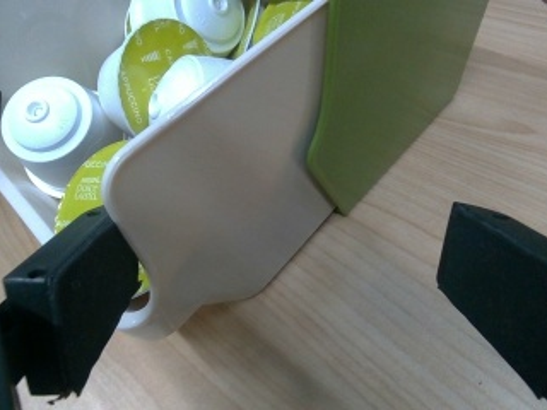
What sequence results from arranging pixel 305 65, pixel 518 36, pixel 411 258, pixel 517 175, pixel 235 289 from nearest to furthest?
pixel 305 65
pixel 235 289
pixel 411 258
pixel 517 175
pixel 518 36

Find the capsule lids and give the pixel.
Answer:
(139,72)

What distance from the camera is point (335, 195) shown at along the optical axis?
0.170 meters

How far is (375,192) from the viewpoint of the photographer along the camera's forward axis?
20.3 centimetres

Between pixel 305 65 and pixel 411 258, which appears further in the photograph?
pixel 411 258

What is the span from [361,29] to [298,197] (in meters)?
0.065

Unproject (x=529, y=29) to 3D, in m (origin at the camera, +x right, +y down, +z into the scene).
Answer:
(0.185, -0.128, 0.280)

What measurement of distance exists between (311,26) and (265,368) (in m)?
0.127

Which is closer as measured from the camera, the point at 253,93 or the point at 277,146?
the point at 253,93

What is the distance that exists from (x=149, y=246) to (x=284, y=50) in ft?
0.193

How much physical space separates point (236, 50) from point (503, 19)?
0.771ft

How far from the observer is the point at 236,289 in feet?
0.498

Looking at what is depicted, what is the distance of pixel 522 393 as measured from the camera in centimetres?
14.1

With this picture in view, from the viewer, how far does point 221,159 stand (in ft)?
0.309

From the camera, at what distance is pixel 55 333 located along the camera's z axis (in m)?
0.057

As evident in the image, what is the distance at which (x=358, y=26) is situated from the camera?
0.117 metres

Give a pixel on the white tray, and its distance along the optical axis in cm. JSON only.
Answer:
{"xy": [231, 195], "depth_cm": 10.5}

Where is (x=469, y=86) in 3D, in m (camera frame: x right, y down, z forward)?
(0.127, -0.077, 0.248)

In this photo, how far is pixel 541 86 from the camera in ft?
0.792
